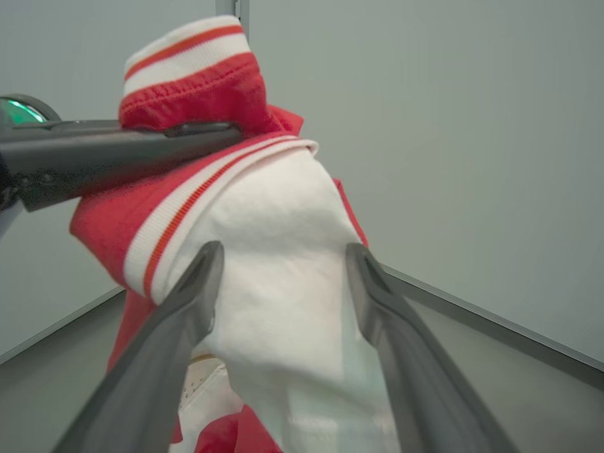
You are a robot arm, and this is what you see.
> Camera distance of the surface at (97,185)? Round it.
4 in
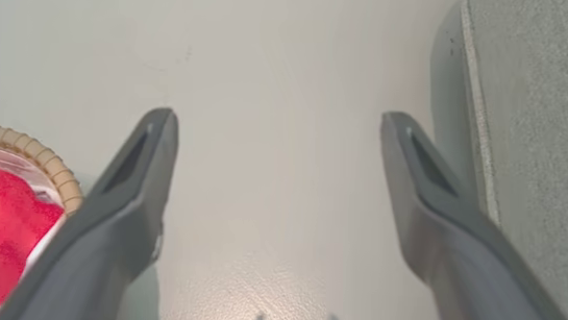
> Camera distance of the surface at (210,224)? Round it.
15 in
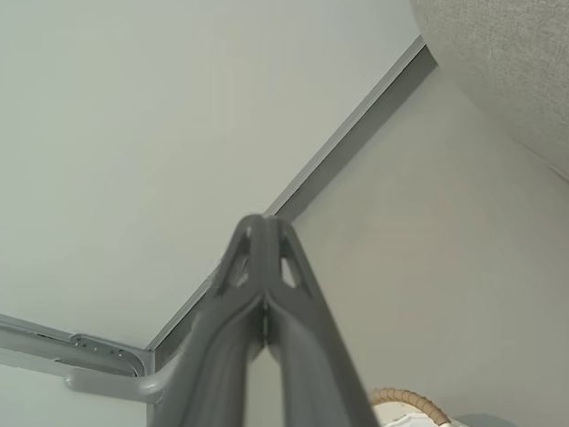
> Camera distance of the surface at (102,28)? Round it.
22 in
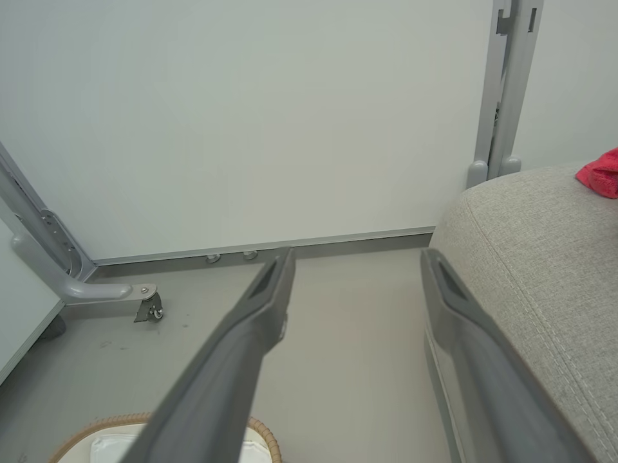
> Camera distance of the surface at (78,359)? Round it.
28 in
